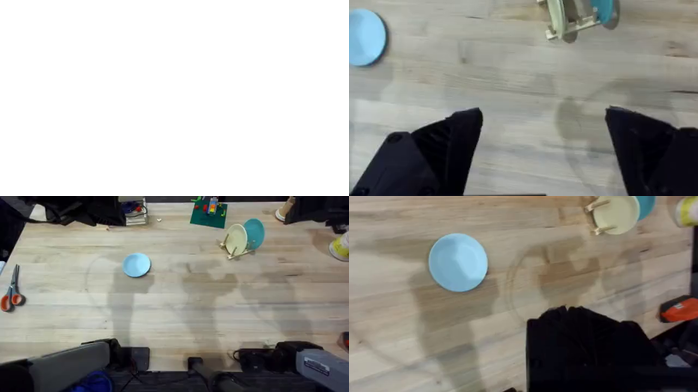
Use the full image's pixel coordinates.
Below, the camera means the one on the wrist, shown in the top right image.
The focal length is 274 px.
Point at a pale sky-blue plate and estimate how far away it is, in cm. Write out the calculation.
Pixel: (360, 37)
Edge pixels: (362, 9), (362, 66)
Size in the image = 66 − 9 = 57 px
Actual size ≈ 11.5 cm
Depth = focal length × actual size ÷ size in the image = 274 × 11.5 ÷ 57 = 55.3 cm
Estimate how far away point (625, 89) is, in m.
0.476
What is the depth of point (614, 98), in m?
0.479
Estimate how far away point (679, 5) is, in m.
0.464
